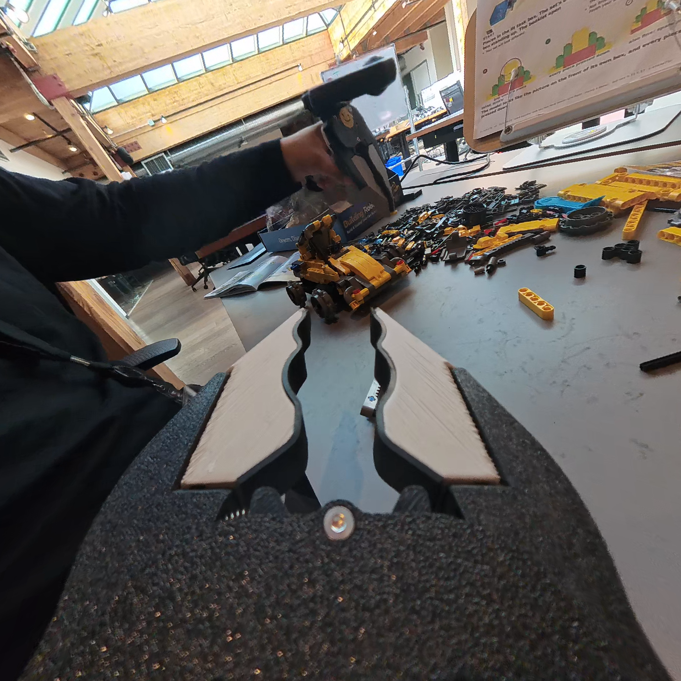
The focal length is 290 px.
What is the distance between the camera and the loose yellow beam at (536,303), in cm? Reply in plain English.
The loose yellow beam at (536,303) has a depth from the camera of 21.6 cm.
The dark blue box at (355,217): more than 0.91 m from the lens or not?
no
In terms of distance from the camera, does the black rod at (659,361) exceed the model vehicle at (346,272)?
no
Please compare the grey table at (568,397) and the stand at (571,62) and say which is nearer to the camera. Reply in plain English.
Of the grey table at (568,397) and the stand at (571,62), nearest the camera position is the grey table.
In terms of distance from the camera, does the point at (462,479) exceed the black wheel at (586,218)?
no
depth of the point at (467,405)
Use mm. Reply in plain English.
The distance from the camera to the point at (467,405) is 82 mm.
